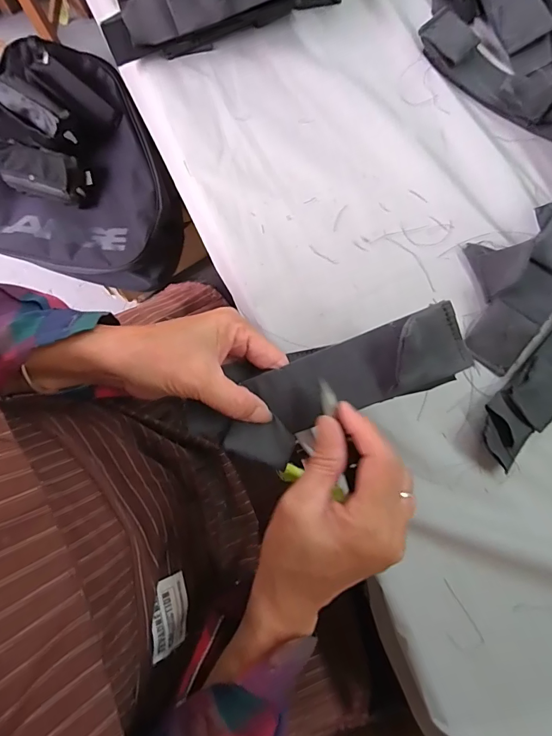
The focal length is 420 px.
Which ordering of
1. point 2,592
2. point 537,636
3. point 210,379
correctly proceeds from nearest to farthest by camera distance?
point 2,592 → point 210,379 → point 537,636

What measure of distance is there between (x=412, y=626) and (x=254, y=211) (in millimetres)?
384

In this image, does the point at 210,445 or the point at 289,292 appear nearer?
the point at 289,292

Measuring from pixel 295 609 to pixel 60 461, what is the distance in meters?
0.198

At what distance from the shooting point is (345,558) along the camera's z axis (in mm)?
225

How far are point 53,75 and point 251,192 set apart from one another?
0.700 meters

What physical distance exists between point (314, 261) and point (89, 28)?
1.492 m

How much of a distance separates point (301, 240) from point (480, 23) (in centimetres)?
32.2

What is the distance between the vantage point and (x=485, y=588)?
0.344 m

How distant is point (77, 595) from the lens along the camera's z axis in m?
0.218

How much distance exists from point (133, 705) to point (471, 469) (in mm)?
312

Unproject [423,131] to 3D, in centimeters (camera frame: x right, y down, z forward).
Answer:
(15.0, -24.1, 40.7)

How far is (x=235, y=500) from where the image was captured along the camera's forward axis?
456 mm

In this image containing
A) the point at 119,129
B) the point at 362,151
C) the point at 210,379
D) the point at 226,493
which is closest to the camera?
the point at 210,379

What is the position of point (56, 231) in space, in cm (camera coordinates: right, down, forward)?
(-42.0, -26.4, 78.5)

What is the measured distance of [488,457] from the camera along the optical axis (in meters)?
0.361

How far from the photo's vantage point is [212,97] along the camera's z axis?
0.409 metres

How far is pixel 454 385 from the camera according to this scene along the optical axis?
1.221 feet

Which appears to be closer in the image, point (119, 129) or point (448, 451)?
point (448, 451)

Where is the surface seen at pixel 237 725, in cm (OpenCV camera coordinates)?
(-2.2, 20.2, 24.8)

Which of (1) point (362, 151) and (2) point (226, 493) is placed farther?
(2) point (226, 493)

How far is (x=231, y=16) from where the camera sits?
0.393 m

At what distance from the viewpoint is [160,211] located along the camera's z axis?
0.731 metres
